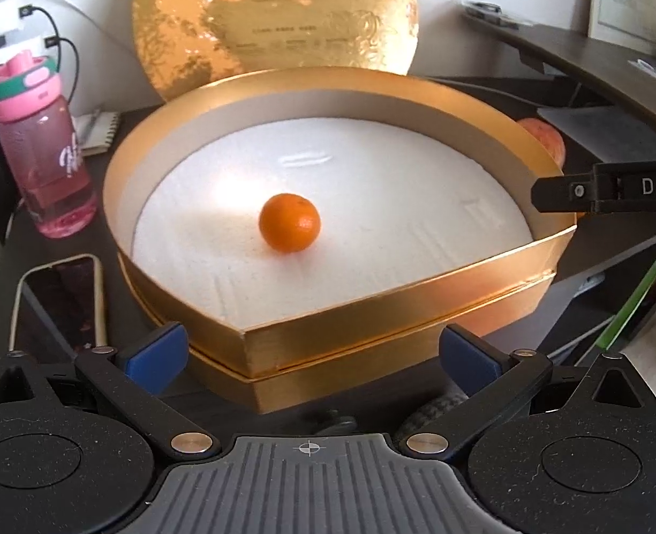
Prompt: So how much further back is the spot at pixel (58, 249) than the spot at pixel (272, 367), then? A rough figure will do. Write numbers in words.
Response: eleven centimetres

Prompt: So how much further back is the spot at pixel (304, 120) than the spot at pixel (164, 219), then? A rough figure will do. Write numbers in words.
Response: twelve centimetres

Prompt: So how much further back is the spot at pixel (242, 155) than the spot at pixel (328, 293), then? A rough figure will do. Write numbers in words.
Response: twelve centimetres

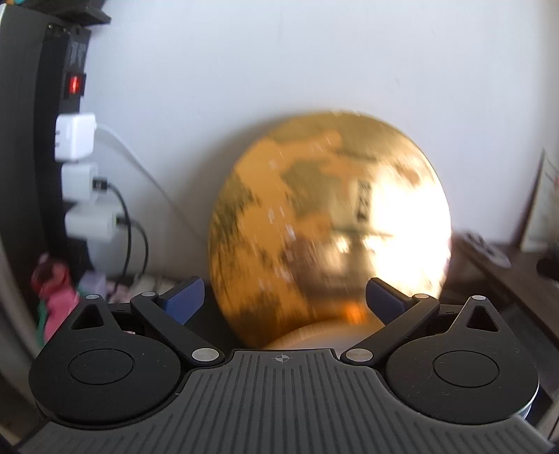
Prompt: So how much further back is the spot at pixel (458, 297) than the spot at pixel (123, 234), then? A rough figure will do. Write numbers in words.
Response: eleven centimetres

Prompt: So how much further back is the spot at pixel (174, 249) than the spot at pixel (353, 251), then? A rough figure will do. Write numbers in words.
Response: eight centimetres

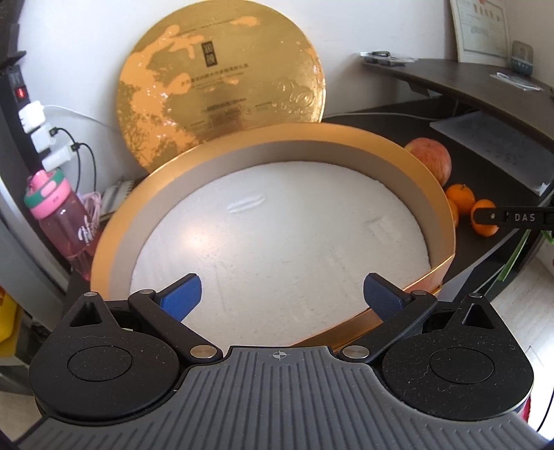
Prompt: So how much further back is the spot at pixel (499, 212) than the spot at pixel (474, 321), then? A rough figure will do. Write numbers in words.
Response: ten centimetres

